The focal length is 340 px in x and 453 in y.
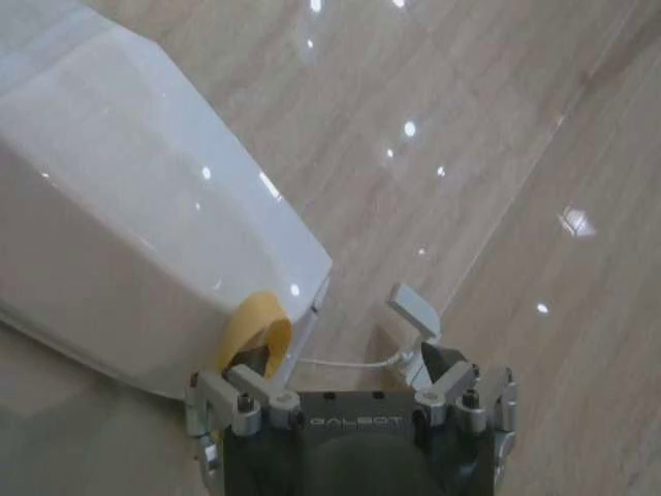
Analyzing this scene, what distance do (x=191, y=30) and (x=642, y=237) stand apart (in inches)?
38.16

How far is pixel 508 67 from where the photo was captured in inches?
39.87

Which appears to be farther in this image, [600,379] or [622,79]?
[622,79]

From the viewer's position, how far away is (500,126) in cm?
100.9

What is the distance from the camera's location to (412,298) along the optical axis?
0.721 metres

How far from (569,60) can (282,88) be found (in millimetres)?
910

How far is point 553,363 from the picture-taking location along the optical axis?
19.16 inches

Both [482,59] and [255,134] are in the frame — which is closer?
[255,134]

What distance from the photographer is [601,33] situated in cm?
108.5

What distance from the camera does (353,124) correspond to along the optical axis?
88.7 centimetres

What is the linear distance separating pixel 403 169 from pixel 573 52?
676 millimetres

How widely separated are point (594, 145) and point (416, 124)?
0.413 metres

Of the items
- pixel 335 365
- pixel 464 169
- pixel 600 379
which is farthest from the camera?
pixel 464 169

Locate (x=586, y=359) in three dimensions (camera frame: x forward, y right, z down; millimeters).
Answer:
(445, 338, 102)

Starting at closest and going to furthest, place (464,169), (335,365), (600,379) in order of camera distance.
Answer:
1. (600,379)
2. (335,365)
3. (464,169)

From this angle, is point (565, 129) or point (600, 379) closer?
point (600, 379)

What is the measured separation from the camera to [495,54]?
3.306ft

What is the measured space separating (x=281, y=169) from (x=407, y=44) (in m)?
0.473

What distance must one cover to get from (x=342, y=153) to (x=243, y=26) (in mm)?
356

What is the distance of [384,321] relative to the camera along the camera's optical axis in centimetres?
84.9

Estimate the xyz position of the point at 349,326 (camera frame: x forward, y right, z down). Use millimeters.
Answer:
(830, 41, 128)

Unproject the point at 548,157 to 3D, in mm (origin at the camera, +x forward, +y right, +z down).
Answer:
(939, 608, -210)

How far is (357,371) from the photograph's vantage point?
819 millimetres
